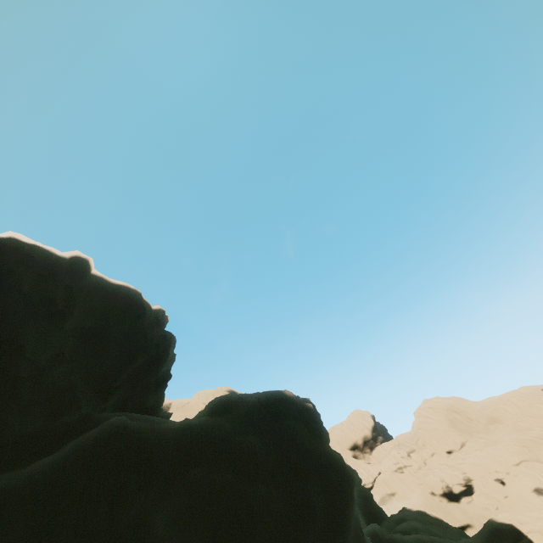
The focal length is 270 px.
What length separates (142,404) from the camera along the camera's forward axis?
1150 inches

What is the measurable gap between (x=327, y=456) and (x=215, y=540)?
798cm

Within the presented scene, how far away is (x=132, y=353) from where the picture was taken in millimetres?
30484

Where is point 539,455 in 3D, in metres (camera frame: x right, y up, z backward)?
(42.70, -29.30, -43.31)

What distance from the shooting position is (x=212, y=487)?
14.9 m

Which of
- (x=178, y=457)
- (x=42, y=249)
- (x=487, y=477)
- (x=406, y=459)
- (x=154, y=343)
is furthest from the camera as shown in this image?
(x=406, y=459)

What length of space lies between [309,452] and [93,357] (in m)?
22.8

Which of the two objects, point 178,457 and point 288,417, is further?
point 288,417

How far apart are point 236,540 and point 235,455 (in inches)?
183

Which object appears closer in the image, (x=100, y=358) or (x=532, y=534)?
(x=532, y=534)

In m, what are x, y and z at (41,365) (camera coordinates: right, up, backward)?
(-19.40, -7.93, -22.95)

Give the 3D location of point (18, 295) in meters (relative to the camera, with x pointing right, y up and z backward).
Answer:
(-21.03, -2.01, -22.55)

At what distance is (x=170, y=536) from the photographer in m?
14.1

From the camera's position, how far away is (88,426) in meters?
21.2

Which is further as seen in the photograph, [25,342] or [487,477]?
[487,477]

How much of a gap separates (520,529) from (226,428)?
22.2m

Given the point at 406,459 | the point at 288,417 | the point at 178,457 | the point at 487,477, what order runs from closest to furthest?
the point at 178,457 < the point at 288,417 < the point at 487,477 < the point at 406,459

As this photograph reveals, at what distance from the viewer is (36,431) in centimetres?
1992

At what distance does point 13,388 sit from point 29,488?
7.32 m

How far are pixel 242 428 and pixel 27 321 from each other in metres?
19.2

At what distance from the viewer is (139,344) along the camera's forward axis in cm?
3180

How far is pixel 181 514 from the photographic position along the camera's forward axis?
1413 cm

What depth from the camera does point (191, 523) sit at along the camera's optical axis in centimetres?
1359
